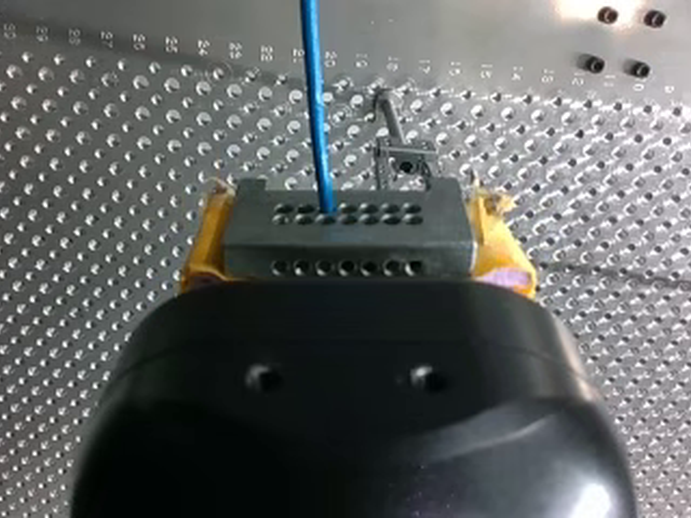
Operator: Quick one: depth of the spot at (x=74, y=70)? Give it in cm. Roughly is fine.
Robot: About 41 centimeters.
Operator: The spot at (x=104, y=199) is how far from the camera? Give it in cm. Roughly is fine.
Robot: About 45 centimeters.
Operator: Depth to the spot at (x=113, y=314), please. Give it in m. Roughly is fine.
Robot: About 0.50 meters.
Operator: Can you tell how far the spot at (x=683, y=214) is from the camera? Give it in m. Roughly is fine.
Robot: About 0.47 meters.
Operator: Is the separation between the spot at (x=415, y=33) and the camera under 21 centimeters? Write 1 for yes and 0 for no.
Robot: 0
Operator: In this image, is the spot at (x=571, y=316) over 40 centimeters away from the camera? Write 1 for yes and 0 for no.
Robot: 1
